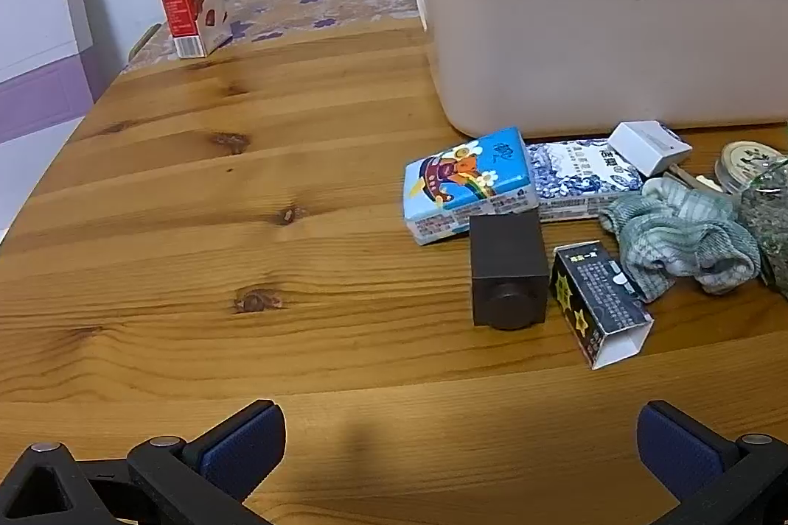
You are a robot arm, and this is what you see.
For my lab report, what is the width of the dark cube, in cm?
Answer:
3.2 cm
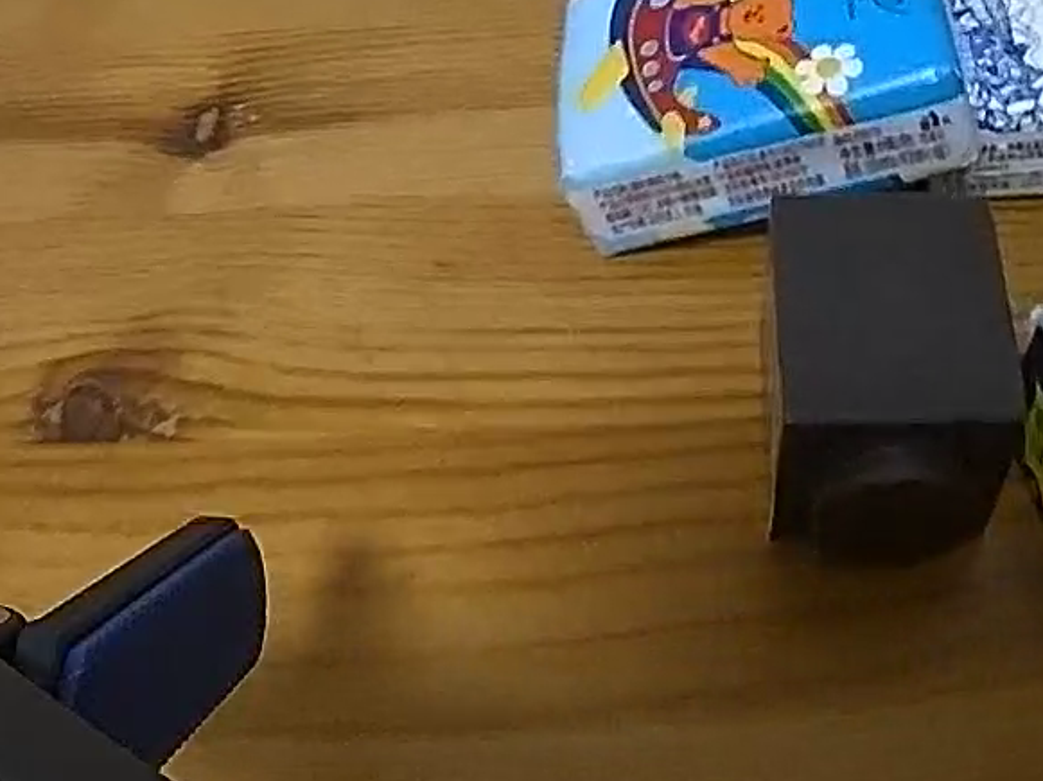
For my lab report, what is the width of the black cube, in cm?
Answer:
3.2 cm
